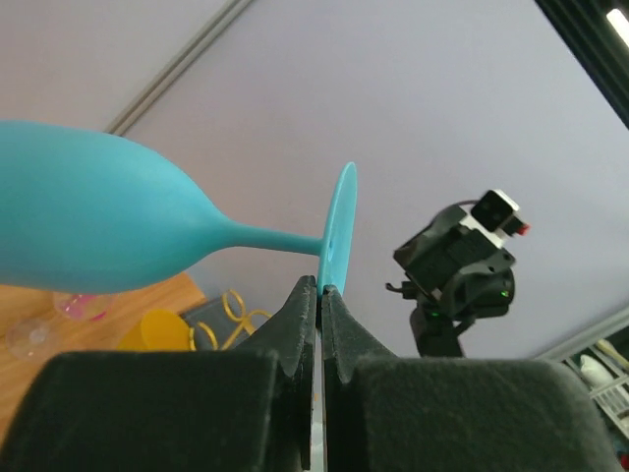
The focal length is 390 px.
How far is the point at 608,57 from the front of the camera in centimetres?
254.5

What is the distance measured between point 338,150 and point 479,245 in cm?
47.9

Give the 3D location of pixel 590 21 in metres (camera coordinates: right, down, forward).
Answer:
(1.776, -1.437, 2.498)

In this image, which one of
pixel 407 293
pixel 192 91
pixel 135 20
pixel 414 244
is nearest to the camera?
pixel 414 244

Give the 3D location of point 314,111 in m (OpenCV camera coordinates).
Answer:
(-0.014, -0.282, 0.846)

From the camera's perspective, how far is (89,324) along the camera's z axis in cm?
61.9

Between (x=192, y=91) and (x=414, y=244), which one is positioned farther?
(x=192, y=91)

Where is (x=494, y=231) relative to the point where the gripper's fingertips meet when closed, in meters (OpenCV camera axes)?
(0.211, -0.028, 0.312)

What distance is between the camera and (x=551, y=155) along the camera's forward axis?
764 mm

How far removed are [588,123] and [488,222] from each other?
0.47m

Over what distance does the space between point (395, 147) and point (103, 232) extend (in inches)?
29.40

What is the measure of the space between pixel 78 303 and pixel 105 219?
1.380 ft

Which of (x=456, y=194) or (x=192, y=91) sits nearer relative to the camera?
(x=456, y=194)

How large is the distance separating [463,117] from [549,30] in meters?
0.22

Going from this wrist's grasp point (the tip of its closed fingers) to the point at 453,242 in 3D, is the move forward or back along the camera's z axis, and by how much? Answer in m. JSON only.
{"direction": "forward", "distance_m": 0.294}

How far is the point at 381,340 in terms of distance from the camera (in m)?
0.90

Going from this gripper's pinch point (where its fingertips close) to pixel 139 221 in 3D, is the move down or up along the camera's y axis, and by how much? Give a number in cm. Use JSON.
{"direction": "up", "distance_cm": 2.6}

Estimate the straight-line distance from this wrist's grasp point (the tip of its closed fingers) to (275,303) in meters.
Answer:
0.81

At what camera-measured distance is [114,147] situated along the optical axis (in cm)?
16.2

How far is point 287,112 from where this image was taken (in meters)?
0.86

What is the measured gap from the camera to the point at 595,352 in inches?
191.75

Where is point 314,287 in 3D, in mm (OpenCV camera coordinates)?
(-2, 16, 131)

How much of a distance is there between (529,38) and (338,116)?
39.9 cm

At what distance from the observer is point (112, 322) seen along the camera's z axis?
0.66 m

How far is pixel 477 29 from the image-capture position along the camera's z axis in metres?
0.75

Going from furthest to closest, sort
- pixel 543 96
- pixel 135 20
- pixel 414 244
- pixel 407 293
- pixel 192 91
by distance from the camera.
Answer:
pixel 192 91, pixel 543 96, pixel 135 20, pixel 407 293, pixel 414 244

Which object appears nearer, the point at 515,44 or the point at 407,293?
the point at 407,293
